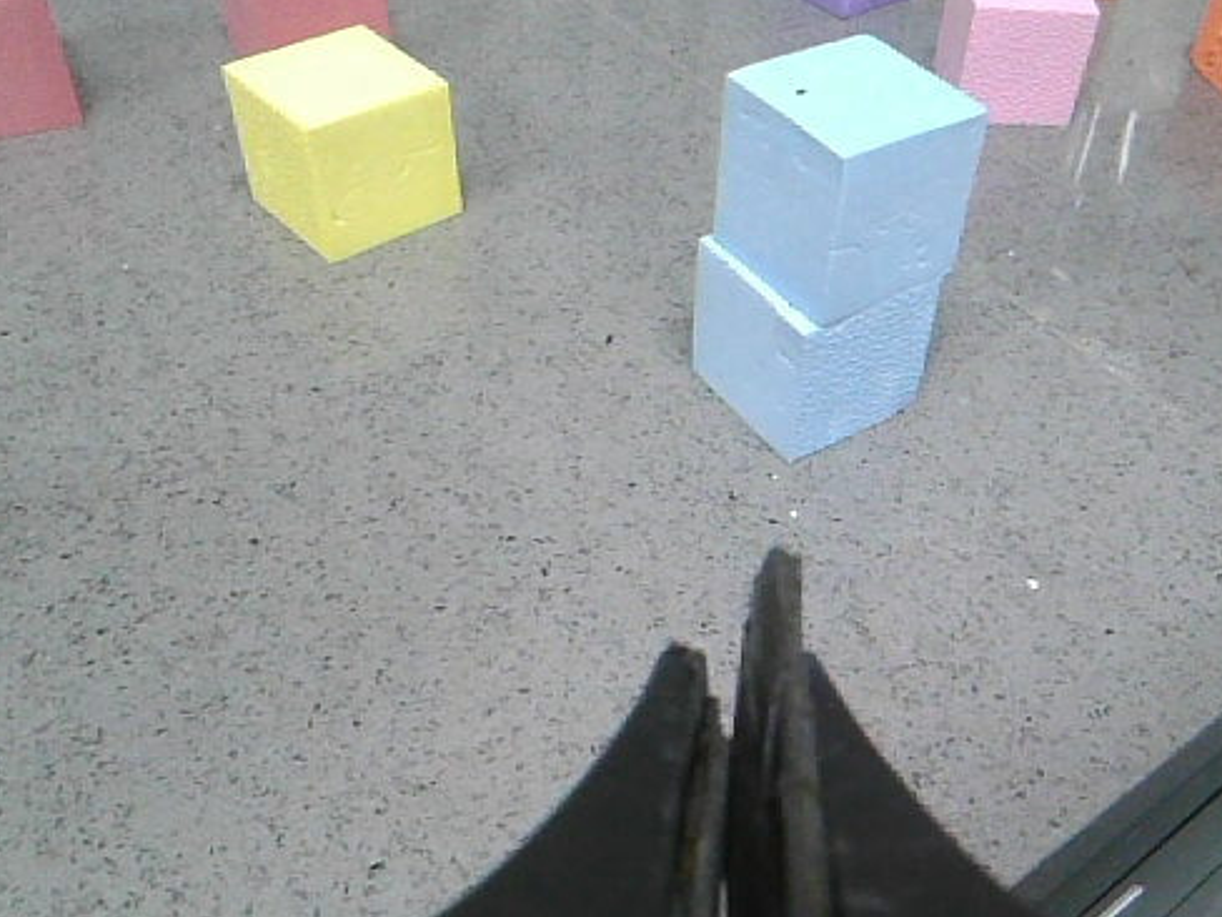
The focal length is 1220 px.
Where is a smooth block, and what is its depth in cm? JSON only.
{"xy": [852, 151], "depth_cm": 34.7}
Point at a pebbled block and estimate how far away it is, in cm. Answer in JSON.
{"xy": [1017, 26], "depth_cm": 58.0}
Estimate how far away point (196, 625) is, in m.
0.359
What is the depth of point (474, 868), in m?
0.312
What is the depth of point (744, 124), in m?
0.376
